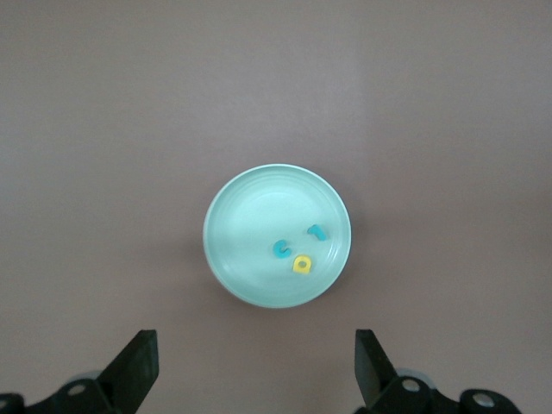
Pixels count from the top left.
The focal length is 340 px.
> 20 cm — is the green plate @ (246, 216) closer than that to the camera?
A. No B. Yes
A
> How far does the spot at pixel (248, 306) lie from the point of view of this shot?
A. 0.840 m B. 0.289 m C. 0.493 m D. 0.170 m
C
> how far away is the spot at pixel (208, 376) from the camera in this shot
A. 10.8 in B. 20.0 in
B
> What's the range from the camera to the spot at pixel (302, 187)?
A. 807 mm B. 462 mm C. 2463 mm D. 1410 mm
B
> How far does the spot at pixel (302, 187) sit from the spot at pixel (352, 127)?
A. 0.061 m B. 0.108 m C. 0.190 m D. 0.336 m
B
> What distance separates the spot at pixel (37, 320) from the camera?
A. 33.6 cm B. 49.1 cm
B
